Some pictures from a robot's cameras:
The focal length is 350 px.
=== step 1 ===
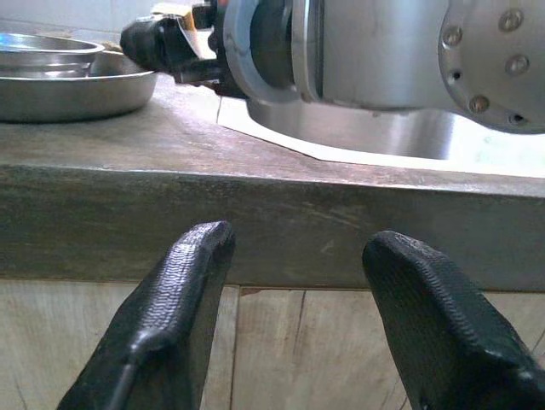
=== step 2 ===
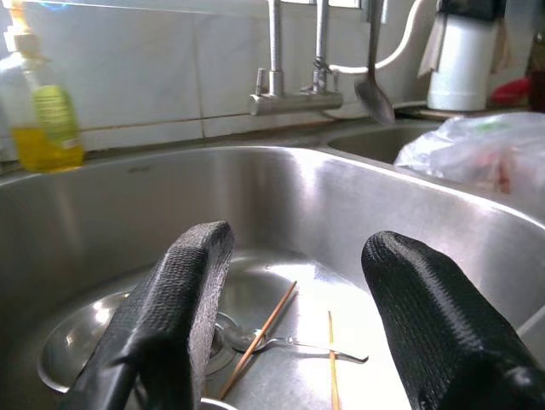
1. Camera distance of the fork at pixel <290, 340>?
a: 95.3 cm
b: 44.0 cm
b
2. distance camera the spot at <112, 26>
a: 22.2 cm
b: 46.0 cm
b
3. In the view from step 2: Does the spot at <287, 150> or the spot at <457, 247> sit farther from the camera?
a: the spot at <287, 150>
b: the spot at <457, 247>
a
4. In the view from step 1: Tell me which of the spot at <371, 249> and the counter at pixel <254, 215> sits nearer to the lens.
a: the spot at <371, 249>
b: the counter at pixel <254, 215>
a
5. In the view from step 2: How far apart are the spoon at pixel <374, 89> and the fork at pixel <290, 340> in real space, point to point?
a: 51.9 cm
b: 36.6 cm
b
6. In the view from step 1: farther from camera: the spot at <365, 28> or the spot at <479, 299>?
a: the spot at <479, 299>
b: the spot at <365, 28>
b
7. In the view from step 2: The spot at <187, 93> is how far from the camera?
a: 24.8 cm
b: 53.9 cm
b
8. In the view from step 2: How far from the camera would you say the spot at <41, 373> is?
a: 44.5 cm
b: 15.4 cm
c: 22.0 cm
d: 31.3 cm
d
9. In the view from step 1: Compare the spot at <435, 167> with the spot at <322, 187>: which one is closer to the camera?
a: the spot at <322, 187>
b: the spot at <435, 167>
a
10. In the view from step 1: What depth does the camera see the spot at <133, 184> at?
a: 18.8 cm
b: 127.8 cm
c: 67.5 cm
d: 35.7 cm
a
